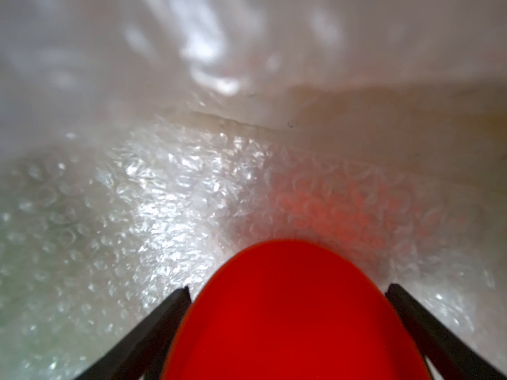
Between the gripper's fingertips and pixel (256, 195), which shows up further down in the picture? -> The gripper's fingertips are further down in the picture.
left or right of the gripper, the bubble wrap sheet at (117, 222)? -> Left, judging by the image.
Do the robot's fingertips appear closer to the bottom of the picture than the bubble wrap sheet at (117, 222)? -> Yes.
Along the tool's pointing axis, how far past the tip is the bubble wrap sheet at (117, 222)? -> 0.029 m ahead.
